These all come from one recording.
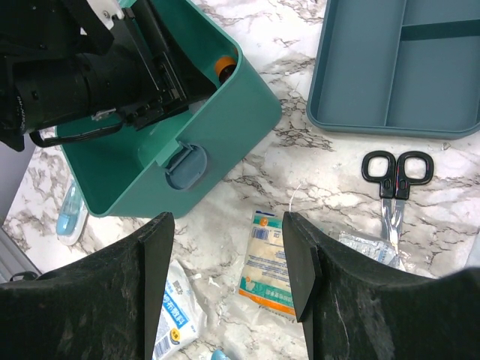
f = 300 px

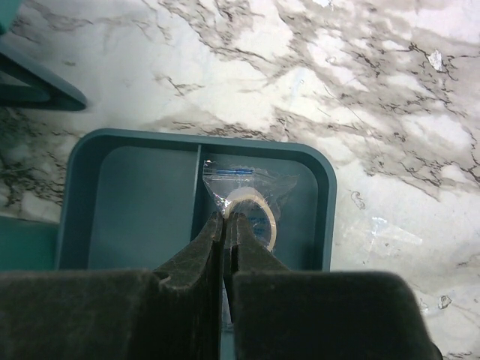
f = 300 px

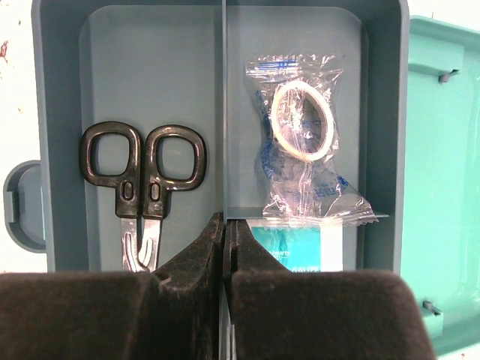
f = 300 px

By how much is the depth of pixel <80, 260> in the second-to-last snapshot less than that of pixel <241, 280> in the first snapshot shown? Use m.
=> 0.133 metres
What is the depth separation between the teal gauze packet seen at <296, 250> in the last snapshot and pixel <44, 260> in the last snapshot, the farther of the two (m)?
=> 0.112 metres
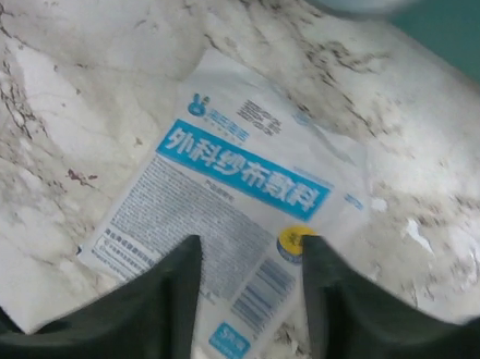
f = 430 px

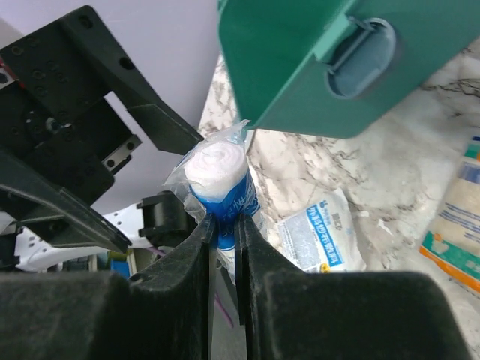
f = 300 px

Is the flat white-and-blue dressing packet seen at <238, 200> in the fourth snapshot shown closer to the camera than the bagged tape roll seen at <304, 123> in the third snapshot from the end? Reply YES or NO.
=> NO
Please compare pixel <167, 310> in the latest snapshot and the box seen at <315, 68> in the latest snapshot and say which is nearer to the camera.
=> pixel <167, 310> in the latest snapshot
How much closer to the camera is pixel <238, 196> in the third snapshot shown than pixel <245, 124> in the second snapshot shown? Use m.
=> 0.046 metres
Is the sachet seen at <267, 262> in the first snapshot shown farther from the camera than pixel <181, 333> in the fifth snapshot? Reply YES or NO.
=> YES
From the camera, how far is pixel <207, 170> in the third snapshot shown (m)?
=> 0.151 metres
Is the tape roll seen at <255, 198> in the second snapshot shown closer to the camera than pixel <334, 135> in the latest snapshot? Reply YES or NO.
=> YES
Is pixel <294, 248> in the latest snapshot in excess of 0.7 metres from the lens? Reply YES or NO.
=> NO
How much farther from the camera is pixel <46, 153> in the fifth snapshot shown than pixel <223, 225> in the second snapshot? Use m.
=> 0.060 metres
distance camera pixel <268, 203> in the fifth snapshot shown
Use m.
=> 0.436 metres
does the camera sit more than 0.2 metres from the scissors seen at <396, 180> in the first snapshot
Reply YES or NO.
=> YES
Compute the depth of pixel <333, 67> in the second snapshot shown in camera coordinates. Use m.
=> 0.193 metres
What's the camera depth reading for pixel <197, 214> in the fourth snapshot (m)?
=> 0.194 metres
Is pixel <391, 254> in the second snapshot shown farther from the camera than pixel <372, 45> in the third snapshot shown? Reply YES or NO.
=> YES
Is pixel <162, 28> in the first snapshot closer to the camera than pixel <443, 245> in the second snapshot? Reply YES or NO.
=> NO
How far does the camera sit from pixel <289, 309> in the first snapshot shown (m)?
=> 0.290 metres
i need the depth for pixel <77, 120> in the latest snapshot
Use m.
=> 0.201 metres
